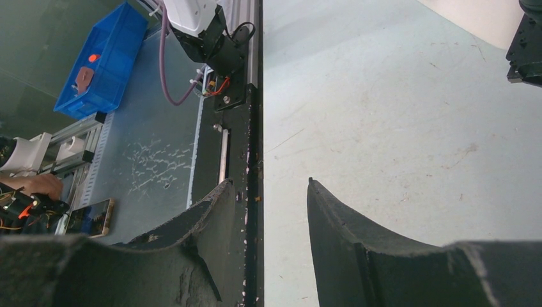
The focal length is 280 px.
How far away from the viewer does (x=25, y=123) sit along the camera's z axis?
1.403 metres

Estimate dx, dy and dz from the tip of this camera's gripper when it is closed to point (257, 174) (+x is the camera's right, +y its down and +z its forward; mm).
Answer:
(-24, 17, 293)

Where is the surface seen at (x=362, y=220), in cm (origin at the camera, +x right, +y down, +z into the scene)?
(2.9, 2.2, 9.1)

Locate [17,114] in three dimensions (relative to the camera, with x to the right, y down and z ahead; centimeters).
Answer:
(-128.6, -19.8, 137.1)

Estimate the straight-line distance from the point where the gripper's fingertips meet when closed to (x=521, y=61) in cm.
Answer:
23.1

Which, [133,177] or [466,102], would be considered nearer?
[466,102]

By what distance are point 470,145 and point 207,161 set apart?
38.9 cm

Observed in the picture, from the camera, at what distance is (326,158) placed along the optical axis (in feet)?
1.259

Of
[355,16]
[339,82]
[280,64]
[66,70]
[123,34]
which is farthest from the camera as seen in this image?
[66,70]

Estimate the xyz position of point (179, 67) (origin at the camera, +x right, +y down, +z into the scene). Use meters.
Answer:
(-0.232, -0.212, 0.676)

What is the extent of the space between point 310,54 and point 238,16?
0.258 m

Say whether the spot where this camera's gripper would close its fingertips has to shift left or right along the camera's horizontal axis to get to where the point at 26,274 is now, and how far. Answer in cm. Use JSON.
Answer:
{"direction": "left", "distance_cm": 2.6}

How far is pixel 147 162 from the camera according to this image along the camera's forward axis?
59.2cm

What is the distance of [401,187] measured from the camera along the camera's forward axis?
0.320 m

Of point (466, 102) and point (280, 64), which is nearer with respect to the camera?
point (466, 102)

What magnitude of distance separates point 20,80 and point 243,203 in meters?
1.540

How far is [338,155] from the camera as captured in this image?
0.376 metres

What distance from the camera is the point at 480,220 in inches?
10.64

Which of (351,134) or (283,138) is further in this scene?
(283,138)

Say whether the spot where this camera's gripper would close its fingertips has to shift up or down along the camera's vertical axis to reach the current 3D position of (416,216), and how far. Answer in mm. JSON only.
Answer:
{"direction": "down", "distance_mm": 52}

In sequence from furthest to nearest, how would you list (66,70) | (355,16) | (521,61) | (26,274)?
(66,70) → (355,16) → (521,61) → (26,274)

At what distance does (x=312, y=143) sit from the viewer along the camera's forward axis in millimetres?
405

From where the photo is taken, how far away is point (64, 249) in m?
0.033

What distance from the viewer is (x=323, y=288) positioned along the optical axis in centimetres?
10.1

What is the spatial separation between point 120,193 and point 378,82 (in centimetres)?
56.2

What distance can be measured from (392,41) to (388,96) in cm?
9.4

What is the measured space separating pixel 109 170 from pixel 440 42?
71.1 centimetres
